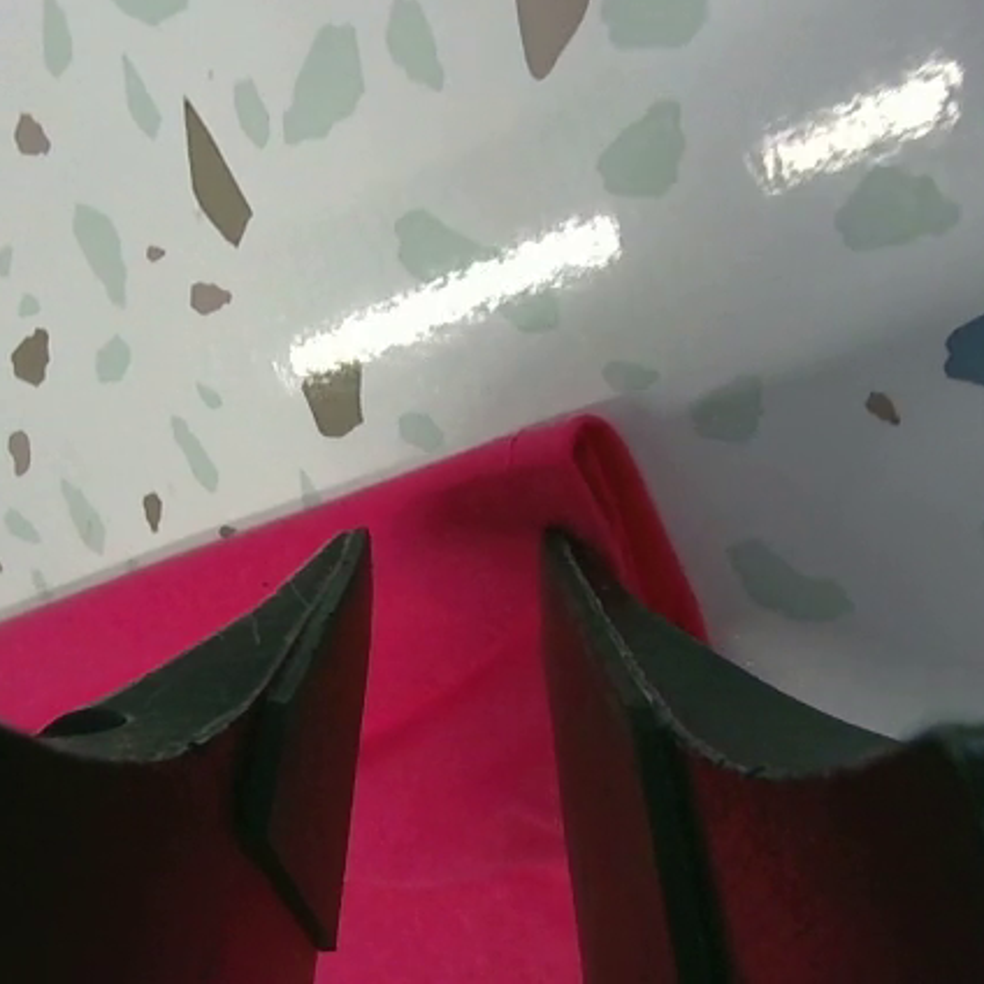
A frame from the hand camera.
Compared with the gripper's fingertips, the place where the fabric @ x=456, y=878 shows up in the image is lower.
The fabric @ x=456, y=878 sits 19 centimetres from the camera.
